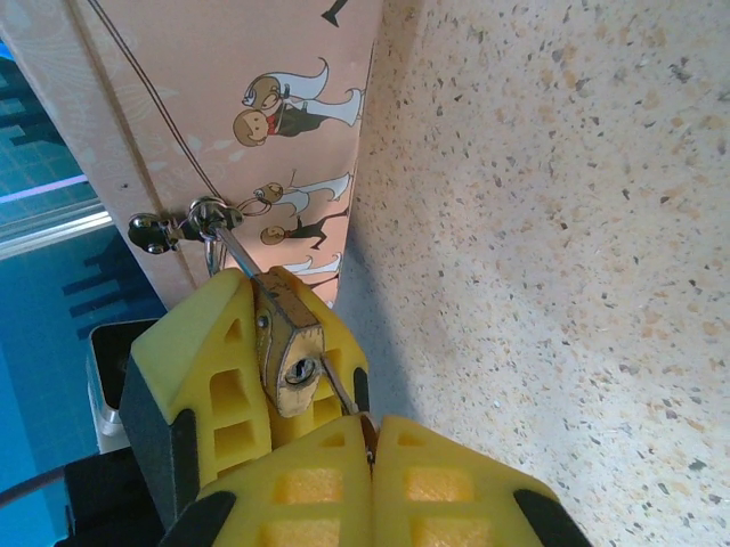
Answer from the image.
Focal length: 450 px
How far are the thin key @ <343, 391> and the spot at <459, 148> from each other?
3.6 inches
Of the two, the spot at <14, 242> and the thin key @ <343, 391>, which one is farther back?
The spot at <14, 242>
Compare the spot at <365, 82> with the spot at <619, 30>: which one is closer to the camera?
The spot at <619, 30>
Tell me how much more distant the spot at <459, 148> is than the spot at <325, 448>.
3.1 inches
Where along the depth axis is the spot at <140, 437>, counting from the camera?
4.7 inches
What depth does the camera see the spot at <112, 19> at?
3.7 inches
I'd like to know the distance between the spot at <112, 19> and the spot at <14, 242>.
34.2 inches
